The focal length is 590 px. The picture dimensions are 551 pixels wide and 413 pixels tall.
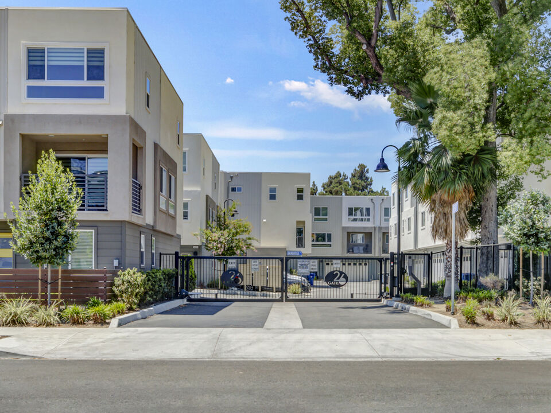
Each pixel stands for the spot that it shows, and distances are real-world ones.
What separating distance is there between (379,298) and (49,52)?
49.8 feet

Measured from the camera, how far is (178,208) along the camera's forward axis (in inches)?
1118

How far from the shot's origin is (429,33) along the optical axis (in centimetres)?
2308

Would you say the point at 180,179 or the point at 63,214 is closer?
the point at 63,214

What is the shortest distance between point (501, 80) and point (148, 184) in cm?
1323

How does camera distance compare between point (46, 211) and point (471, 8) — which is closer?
point (46, 211)

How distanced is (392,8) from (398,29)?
1420 mm

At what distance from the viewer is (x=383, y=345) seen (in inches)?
477

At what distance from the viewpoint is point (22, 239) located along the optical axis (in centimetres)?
1552

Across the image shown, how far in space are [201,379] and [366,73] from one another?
20.0 metres

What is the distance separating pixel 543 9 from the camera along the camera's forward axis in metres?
20.3

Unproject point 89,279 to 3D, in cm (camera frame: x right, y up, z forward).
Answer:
(-538, -212, 1701)

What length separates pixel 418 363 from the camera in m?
10.3

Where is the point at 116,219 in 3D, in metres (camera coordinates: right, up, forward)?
(-4.96, -0.40, 18.38)

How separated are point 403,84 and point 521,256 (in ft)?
29.9

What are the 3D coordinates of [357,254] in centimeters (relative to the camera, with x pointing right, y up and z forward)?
(850, -498, 6082)

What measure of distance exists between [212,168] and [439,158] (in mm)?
26690

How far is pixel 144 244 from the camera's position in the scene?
2194cm

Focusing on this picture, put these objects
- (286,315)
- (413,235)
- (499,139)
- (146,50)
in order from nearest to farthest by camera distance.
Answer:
(286,315) → (146,50) → (499,139) → (413,235)

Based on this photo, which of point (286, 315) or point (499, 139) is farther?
point (499, 139)

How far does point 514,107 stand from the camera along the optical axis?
21.3 metres

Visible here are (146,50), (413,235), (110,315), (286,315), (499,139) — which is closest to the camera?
(110,315)

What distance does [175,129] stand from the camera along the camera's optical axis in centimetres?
2834
